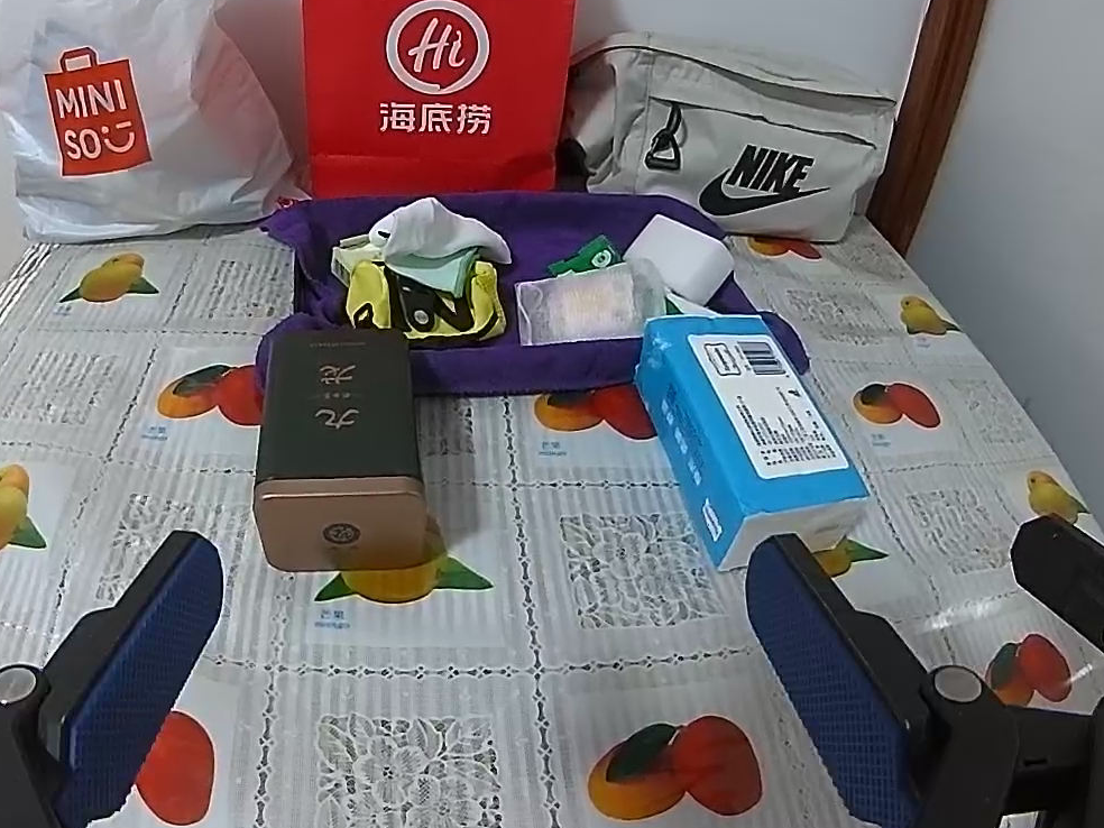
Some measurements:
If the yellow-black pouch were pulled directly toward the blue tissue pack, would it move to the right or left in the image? Right
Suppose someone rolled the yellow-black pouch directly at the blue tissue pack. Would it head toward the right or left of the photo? Right
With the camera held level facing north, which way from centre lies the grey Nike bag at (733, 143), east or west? East
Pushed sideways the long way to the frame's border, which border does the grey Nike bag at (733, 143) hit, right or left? Left
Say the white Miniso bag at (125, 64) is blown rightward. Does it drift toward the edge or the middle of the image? The middle
